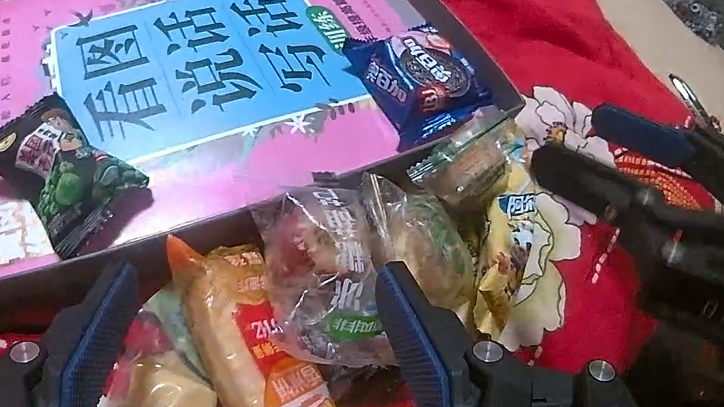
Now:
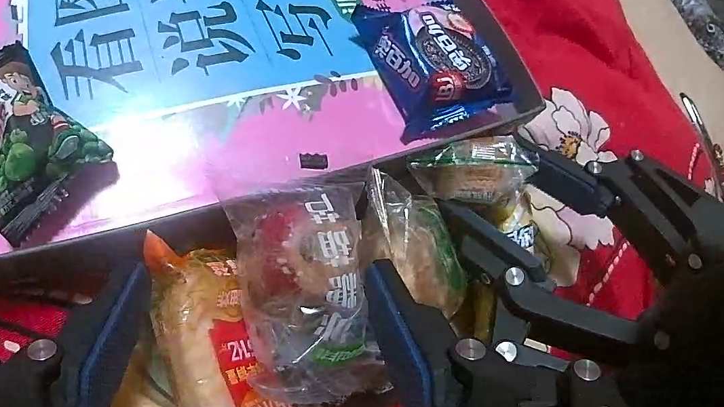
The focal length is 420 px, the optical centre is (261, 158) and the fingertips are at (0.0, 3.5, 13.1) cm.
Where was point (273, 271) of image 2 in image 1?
[290, 249]
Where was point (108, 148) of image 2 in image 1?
[143, 176]
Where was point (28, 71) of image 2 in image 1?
[68, 116]
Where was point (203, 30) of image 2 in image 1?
[215, 74]
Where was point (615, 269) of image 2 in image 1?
[617, 241]
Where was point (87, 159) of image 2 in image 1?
[127, 186]
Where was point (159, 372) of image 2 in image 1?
[193, 355]
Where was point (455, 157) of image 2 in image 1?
[445, 155]
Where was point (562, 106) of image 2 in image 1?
[545, 101]
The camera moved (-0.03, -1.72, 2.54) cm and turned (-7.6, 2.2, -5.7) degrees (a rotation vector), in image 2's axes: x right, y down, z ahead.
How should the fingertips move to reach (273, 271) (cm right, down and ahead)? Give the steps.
Match in image 1: (290, 249)
Lens distortion: small
With the camera's turn undone = (290, 249) rotated by (7.6, -2.2, 5.7) degrees = (267, 194)
Shift in y = 194 − 271 = -77 px
Pixels from centre = 194 − 158 = 36 px
Depth = (focal length × move down − pixels from centre × move ahead) ÷ shift = (420 × (-1.72) − 36 × 2.54) ÷ (-77) = (-722.4 − 91.44) ÷ (-77) = -813.84 ÷ (-77) = 10.6 cm
Right of the camera = (x − centre x) × depth ÷ focal length = (273 − 261) × 10.6 ÷ 420 = 0.3 cm
Down from the camera = (y − centre y) × depth ÷ focal length = (271 − 158) × 10.6 ÷ 420 = 2.9 cm
Offset = (right, down, depth) − fingertips = (0.3, 2.9, 10.6) − (0.0, 3.5, 13.1) = (0.3, -0.6, -2.5) cm
Between the fingers? maybe
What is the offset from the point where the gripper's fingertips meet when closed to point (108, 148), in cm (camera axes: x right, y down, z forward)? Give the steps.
Match in image 1: (143, 176)
Lens distortion: small
With the camera's turn undone = (143, 176) rotated by (7.6, -2.2, 5.7) degrees = (126, 107)
Shift in y = 107 − 148 = -41 px
Pixels from centre = 107 − 158 = -51 px
Depth = (focal length × move down − pixels from centre × move ahead) ÷ shift = (420 × (-1.72) − (-51) × 2.54) ÷ (-41) = (-722.4 − (-129.54)) ÷ (-41) = -592.86 ÷ (-41) = 14.5 cm
Right of the camera ≈ -5.5 cm
Down from the camera ≈ -0.3 cm
Offset = (right, down, depth) − fingertips = (-5.5, -0.3, 14.5) − (0.0, 3.5, 13.1) = (-5.5, -3.8, 1.4) cm
Between the fingers? no
